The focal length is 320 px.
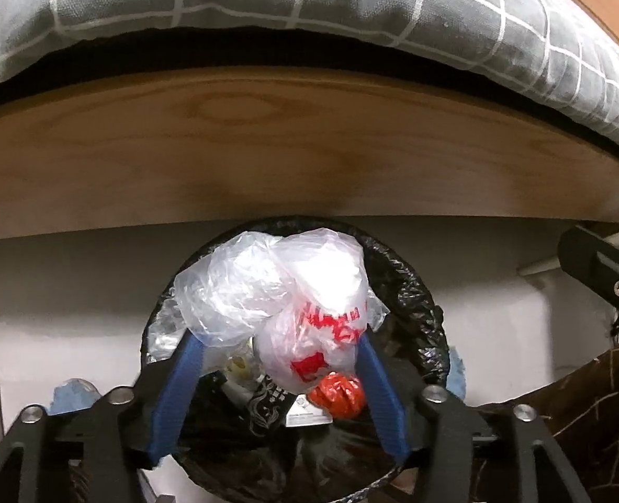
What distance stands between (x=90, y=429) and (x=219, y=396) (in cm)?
33.6

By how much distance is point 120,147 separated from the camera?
0.175 metres

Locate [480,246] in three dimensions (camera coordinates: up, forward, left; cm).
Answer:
(1.4, 67.8, -40.1)

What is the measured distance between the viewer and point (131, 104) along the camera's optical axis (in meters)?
0.146

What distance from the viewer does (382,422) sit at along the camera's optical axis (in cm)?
8.2

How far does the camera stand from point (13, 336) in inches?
15.71

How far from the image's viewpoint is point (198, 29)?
12.2 cm

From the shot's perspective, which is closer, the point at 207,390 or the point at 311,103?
the point at 311,103

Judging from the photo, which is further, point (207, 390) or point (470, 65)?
point (207, 390)

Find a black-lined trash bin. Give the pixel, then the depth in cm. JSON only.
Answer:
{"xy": [415, 300], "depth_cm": 30.1}

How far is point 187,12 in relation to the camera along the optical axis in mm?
94

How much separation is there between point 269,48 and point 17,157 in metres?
0.184

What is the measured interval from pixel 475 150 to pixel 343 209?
139mm

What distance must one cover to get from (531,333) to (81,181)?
0.883 meters

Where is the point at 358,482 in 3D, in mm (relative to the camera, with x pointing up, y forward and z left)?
(-214, 243, -52)

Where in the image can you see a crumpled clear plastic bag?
(279, 290)

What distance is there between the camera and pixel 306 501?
0.222 m

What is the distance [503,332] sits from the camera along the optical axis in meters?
0.618

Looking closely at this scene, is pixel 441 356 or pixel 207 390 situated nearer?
pixel 441 356
